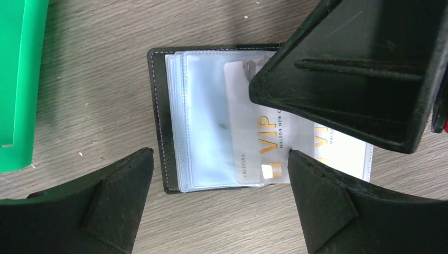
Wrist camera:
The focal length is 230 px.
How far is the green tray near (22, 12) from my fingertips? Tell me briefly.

Around 12.7 cm to the green tray.

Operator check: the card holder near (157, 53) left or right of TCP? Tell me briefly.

From what I can see, left.

